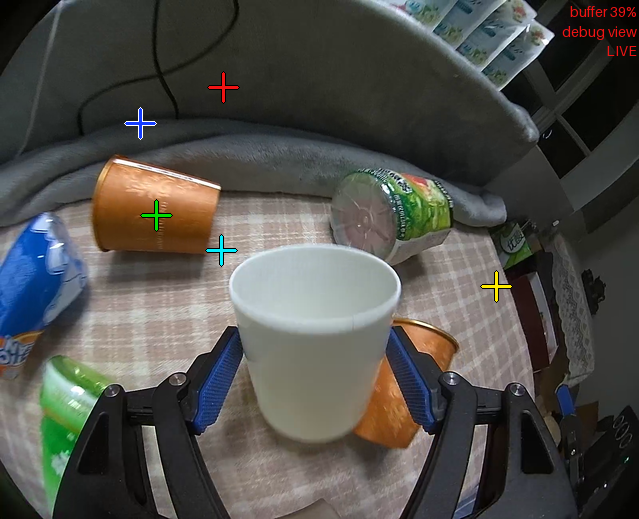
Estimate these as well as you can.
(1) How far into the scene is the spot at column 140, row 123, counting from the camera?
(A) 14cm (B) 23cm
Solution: A
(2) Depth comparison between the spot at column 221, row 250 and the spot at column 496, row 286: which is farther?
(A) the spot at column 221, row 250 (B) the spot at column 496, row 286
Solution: B
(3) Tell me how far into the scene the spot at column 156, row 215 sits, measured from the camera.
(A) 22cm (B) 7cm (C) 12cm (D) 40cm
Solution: C
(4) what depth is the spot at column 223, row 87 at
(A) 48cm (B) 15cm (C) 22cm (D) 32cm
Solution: B
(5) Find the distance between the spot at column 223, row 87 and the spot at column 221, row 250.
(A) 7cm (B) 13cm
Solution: B
